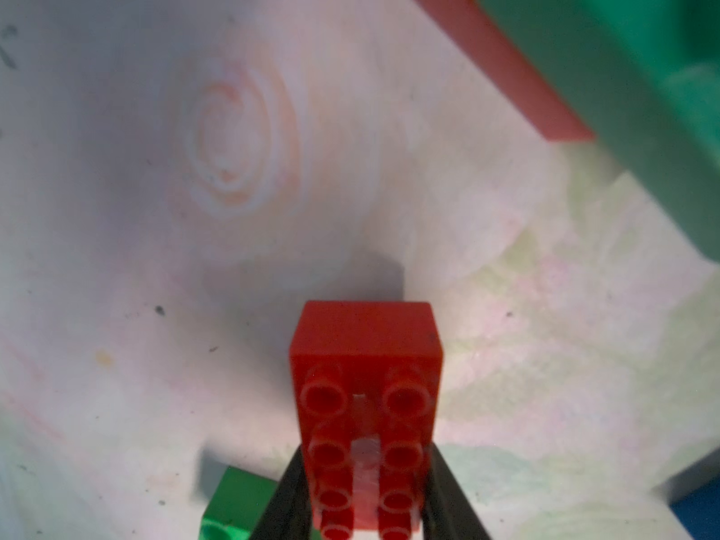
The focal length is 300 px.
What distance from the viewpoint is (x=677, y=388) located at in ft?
0.300

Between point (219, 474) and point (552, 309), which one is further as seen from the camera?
point (219, 474)

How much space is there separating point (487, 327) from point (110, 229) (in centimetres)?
11.6

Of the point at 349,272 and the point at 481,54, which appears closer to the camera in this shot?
the point at 481,54

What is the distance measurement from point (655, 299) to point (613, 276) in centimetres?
1.4

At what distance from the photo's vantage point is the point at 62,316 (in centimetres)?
10.5

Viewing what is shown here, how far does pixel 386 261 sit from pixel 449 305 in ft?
0.074

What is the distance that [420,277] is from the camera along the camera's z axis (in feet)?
0.286

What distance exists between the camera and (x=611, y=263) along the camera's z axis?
81 mm

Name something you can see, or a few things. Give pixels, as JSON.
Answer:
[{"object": "red brick", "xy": [364, 354]}, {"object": "green brick", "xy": [693, 117]}]

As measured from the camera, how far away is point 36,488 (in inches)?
5.60

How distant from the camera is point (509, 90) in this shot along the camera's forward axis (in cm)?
7.0

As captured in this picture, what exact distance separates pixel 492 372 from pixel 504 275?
0.101 feet

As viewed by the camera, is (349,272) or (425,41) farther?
(349,272)

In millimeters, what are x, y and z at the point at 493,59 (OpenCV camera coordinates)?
(29, -43, 68)

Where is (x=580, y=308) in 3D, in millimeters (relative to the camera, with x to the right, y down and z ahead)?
(62, 10, 86)

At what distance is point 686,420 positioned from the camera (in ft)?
0.312

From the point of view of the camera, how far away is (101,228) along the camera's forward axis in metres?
0.092
